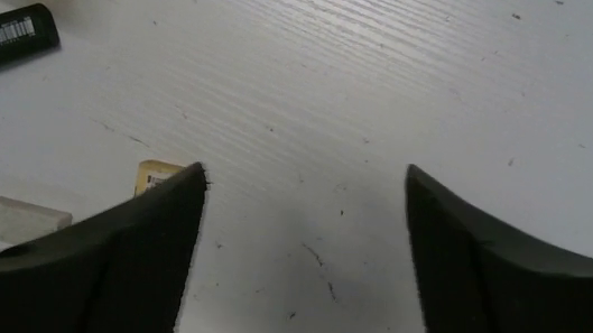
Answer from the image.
Ignoring sideways offset, the barcode label at (10, 31) is ahead of the fingertips along the approach axis by 9.8 cm.
The lateral shift required before the jaws line up with the barcode label at (10, 31) is 15.7 cm to the left.
